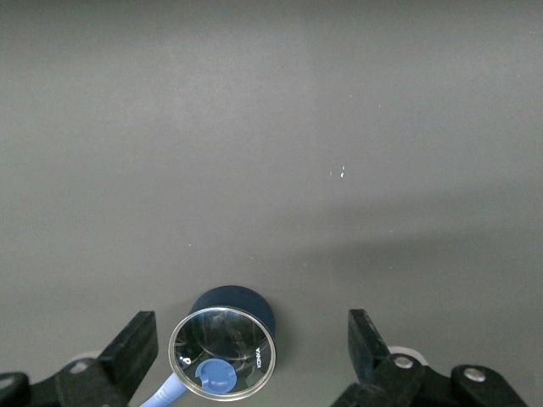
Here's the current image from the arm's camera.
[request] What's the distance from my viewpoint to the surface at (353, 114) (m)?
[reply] About 0.510 m.
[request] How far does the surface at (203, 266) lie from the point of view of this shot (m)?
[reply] About 0.577 m.
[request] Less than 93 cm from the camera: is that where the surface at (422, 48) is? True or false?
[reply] True.
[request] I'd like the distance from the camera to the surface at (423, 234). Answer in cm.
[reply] About 54.8 cm.
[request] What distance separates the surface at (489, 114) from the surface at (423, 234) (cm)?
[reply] About 21.0 cm.
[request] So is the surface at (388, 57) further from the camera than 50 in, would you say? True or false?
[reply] False.
